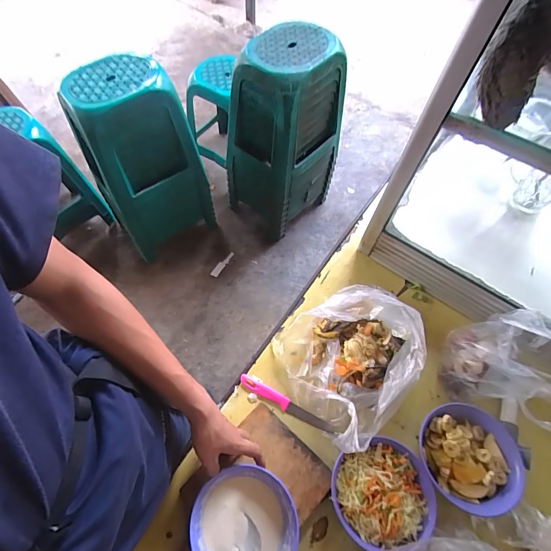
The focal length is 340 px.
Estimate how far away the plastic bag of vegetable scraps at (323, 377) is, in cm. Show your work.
Endpoints: (303, 408), (409, 305)
True size: about 24.3 cm
Apparent size = sqrt((409 - 303)^2 + (408 - 305)^2) = 148 px
Distance from the camera = focal length * true size / apparent size = 340 * 24.3 / 148 = 55.8 cm
